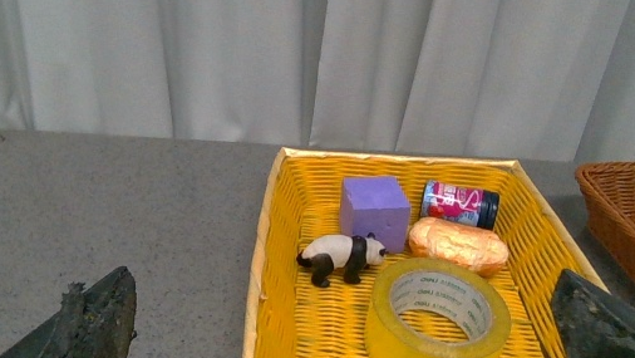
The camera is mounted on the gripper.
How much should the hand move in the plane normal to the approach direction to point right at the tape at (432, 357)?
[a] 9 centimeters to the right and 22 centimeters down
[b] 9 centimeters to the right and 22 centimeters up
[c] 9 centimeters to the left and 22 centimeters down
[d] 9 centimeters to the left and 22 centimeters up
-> [a]
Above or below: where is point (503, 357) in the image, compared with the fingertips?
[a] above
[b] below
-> [b]
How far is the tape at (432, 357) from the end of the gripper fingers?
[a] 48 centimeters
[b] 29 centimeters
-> [b]
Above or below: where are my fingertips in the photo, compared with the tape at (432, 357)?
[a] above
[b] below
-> [a]
